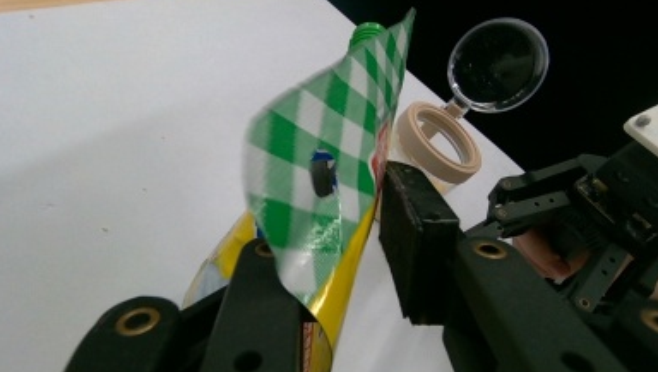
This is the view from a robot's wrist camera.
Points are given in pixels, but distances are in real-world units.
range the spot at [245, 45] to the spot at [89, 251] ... 11.3 in.
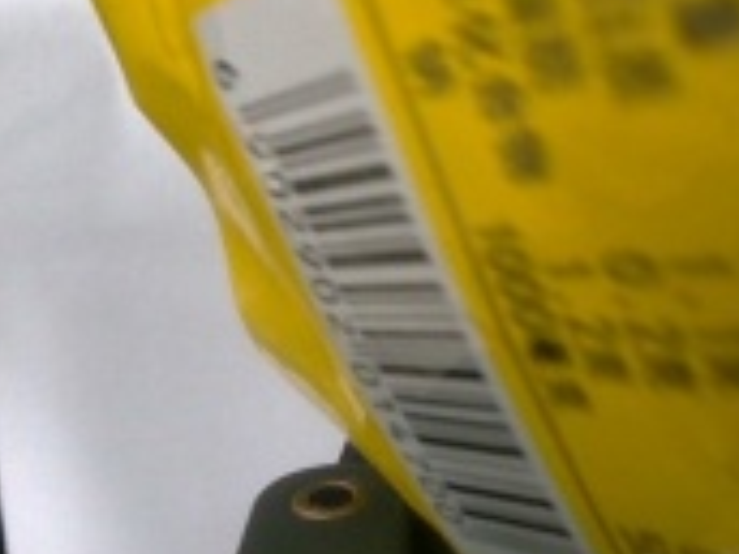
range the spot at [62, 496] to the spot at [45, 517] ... 0.2 in.
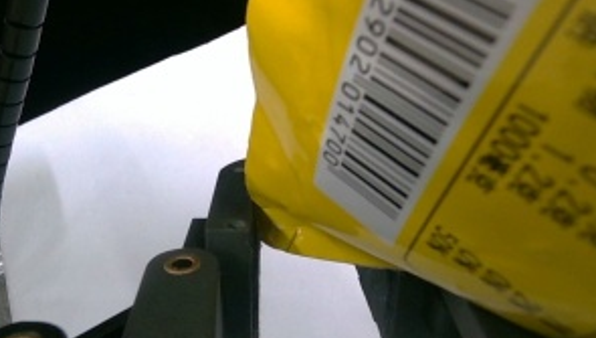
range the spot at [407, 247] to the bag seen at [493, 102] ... 1.0 in.
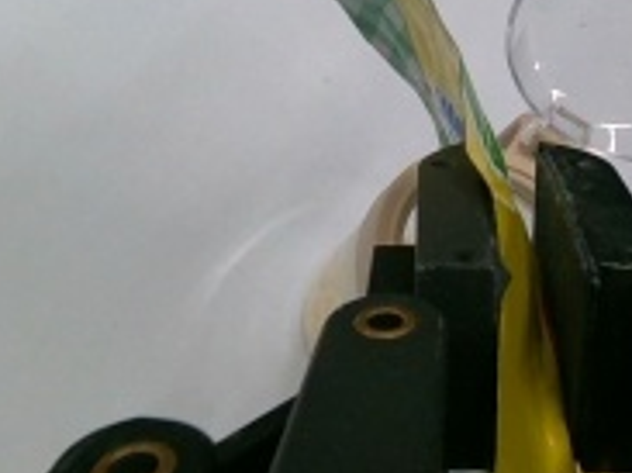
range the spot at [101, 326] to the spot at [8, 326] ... 1.2 in.
